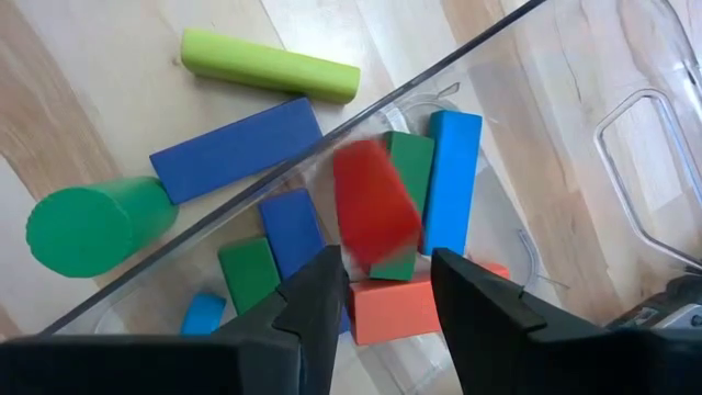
### Suppose the yellow-green bar seen at 269,66 leans over sideways onto the green cylinder seen at 93,224. Which side of the yellow-green bar seen at 269,66 should be propped, left or right, camera's view? Return JSON.
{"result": "left"}

### As the wrist camera sees it, which direction, right or left, takes the gripper away from contact with the yellow-green bar seen at 269,66? Return JSON.
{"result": "right"}

### If this image were mirrored left-to-right, would the green cylinder seen at 93,224 then be to the left or right of the blue bar seen at 236,148? Return JSON.
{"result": "right"}

